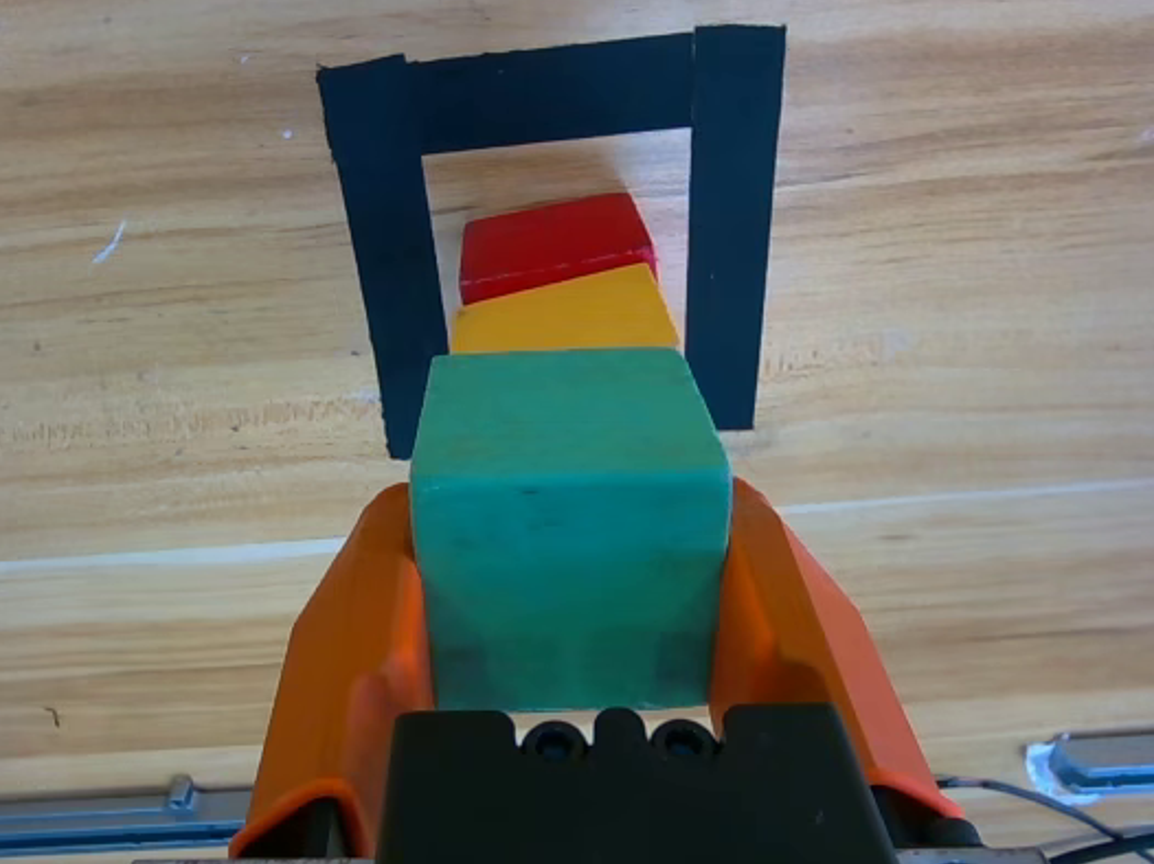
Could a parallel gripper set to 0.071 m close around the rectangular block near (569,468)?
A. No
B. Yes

B

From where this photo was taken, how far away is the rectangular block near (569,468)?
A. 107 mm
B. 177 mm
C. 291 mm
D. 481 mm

A

